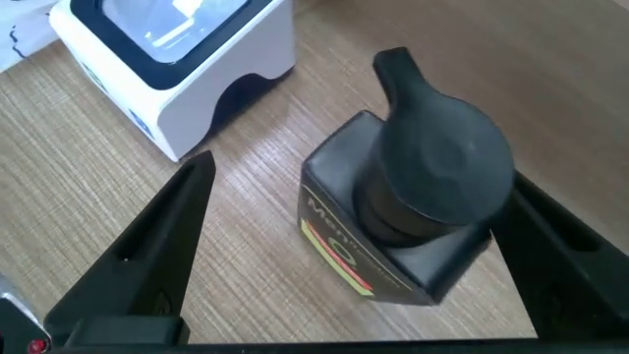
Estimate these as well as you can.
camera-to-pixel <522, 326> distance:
7.9 inches
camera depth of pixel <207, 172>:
4.4 inches
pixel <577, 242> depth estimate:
3.2 inches
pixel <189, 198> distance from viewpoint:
3.8 inches
